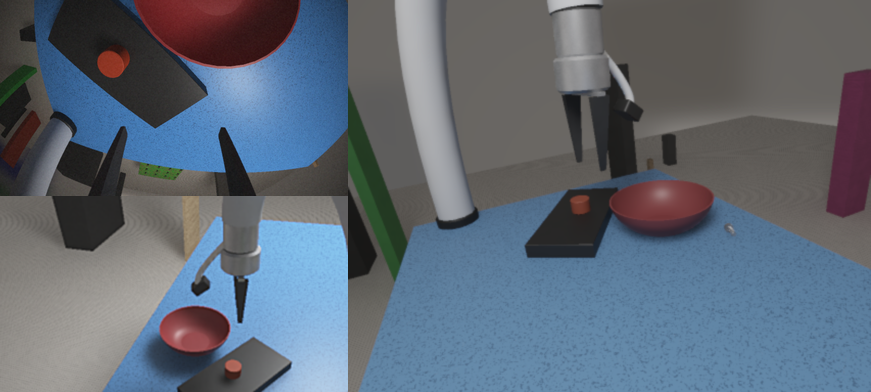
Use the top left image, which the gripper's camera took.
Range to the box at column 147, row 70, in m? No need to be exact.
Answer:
0.20 m
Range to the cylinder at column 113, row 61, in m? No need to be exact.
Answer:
0.16 m
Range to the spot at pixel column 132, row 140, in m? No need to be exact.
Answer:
0.34 m
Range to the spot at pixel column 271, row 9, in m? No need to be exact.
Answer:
0.13 m
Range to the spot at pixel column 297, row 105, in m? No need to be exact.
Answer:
0.25 m
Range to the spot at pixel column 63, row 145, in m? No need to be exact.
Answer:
0.27 m
